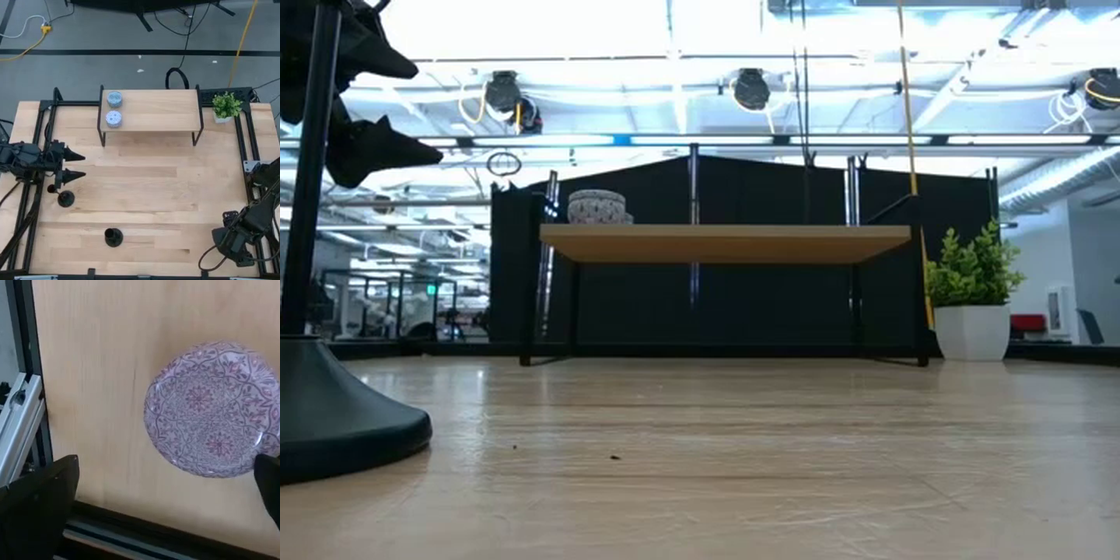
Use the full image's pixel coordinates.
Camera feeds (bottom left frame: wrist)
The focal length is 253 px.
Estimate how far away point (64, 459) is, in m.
0.101
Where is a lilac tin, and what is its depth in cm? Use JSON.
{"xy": [216, 408], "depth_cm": 10.3}
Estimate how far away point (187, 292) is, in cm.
12.6
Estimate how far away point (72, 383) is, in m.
0.169
